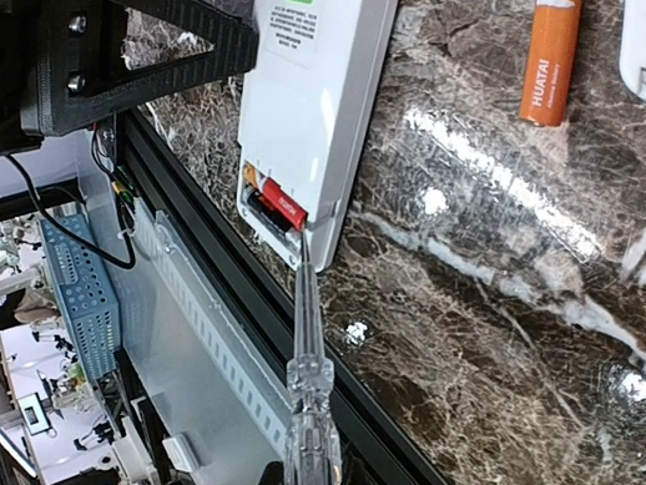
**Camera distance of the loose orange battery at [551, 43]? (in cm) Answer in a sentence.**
The loose orange battery at [551, 43] is at a depth of 7.5 centimetres.

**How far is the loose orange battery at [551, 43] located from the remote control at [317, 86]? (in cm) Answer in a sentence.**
The estimated distance from the remote control at [317, 86] to the loose orange battery at [551, 43] is 7.0 centimetres.

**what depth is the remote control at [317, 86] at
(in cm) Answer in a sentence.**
Measured from the camera, the remote control at [317, 86] is 12.3 centimetres away.

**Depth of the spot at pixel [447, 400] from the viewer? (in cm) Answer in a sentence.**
The estimated depth of the spot at pixel [447, 400] from the camera is 13.7 centimetres.

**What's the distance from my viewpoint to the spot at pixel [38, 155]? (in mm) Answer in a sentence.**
In camera coordinates, the spot at pixel [38, 155] has a depth of 572 millimetres.

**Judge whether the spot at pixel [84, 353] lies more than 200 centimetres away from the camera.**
No

